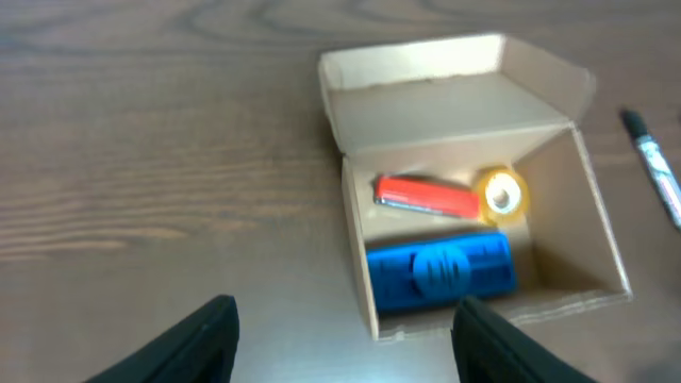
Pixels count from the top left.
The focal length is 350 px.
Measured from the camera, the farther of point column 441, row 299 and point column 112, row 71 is point column 112, row 71.
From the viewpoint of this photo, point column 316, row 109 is 15.0 inches away.
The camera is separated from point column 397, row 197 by 12.7 inches.
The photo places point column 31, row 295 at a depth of 12.9 inches.
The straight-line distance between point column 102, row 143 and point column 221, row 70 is 5.8 inches.
